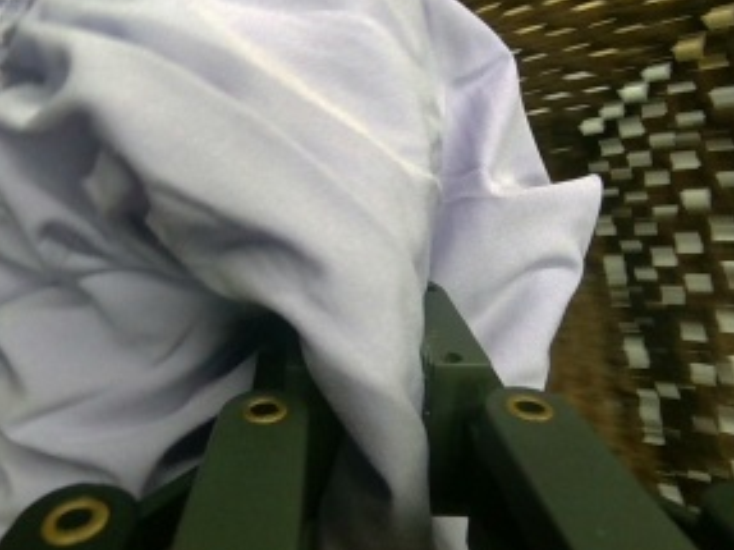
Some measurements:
Looking at this photo, what's the depth of the cloth at <210, 205>? (in cm) 7.4 cm
The point at <31, 351> is how far from the camera? (in cm) 9.2 cm
Tell me the distance between the camera and the basket at <696, 205>. (in cm) 18.5 cm
Quick one: the point at <157, 159> or the point at <136, 262>, which is farther out from the camera? the point at <136, 262>
Distance, the basket at <696, 205> to the cloth at <210, 205>? (in cm) 16.8 cm
depth of the point at <172, 277>
(in cm) 9.3 cm
I'm checking: the point at <182, 382> further than 11 cm from the camera? Return a boolean. false
How far into the scene is the point at <418, 226>, counting from the camera? (in cm) 9.2 cm
